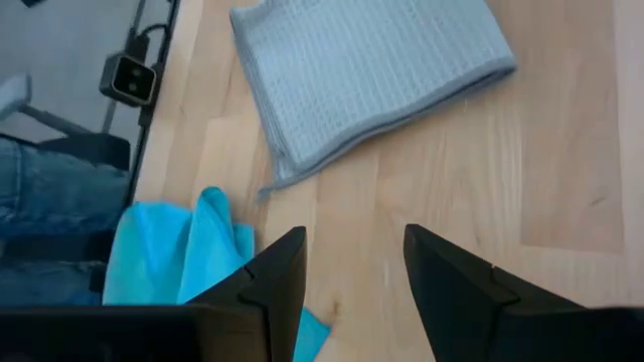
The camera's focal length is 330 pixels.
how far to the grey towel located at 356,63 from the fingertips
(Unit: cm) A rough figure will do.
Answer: roughly 20 centimetres
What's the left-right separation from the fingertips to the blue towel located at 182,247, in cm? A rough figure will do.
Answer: left by 14 centimetres
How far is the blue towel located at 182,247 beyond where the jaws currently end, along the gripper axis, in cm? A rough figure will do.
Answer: roughly 15 centimetres
